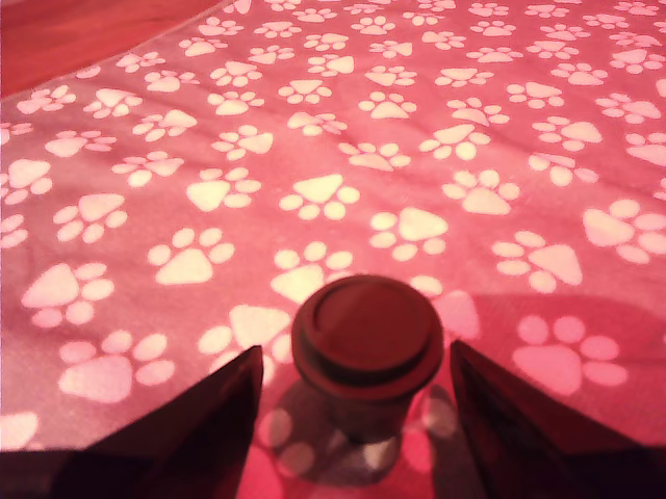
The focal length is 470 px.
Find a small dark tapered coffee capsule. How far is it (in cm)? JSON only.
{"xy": [366, 335], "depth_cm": 10.4}
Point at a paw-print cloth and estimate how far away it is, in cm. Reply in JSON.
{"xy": [465, 151], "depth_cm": 23.2}
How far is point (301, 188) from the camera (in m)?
0.215
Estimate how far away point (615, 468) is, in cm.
6.0
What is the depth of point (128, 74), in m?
0.308
